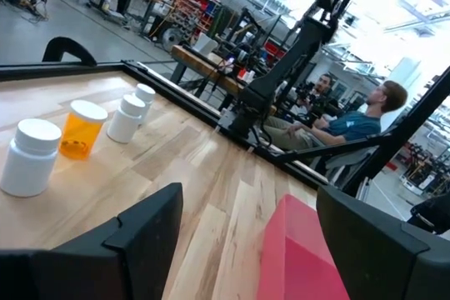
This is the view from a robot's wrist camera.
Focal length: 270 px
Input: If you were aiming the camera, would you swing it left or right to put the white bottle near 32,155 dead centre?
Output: left
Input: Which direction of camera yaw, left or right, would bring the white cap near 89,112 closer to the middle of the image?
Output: left
